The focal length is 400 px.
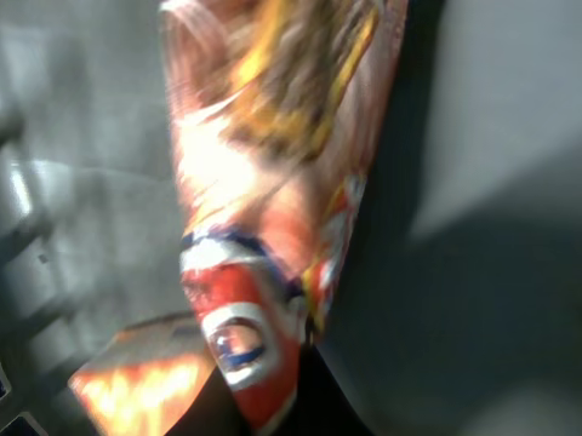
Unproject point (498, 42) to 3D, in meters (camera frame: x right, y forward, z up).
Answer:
(0.038, 0.074, 0.032)

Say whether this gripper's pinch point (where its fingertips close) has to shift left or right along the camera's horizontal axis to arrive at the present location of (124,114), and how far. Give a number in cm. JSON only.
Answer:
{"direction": "left", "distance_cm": 3.6}

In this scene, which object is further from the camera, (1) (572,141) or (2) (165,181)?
(2) (165,181)

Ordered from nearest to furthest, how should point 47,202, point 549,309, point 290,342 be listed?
point 290,342
point 549,309
point 47,202

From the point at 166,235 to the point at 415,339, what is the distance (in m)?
0.074

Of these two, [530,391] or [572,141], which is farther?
[530,391]

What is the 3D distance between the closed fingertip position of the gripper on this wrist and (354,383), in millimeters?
38

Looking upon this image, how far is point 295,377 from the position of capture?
71 millimetres

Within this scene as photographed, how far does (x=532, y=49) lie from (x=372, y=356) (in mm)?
82

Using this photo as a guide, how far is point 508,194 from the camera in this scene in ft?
0.277

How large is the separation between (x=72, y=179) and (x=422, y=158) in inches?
3.87

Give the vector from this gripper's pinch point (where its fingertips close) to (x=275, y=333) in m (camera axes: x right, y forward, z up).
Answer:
(0.005, -0.026, 0.014)

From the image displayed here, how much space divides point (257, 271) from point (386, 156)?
0.041 meters

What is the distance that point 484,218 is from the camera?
0.290 ft

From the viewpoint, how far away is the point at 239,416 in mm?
66

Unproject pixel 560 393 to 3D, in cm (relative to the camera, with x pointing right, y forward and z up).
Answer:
(6.6, 10.0, -4.3)

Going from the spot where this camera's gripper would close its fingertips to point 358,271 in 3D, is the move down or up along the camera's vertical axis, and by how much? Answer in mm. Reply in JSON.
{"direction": "up", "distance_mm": 20}

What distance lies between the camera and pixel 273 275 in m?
0.069

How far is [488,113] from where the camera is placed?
0.258 feet

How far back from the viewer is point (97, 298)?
0.134 metres

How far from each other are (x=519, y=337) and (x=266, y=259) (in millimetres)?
69

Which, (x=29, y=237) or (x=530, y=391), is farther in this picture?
(x=29, y=237)

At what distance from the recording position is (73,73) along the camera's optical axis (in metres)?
0.098

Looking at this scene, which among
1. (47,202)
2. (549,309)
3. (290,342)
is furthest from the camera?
(47,202)

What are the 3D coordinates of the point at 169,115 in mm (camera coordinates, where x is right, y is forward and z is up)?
(-30, 96, 25)

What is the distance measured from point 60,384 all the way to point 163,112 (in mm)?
131

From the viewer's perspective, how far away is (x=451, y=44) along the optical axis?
77mm
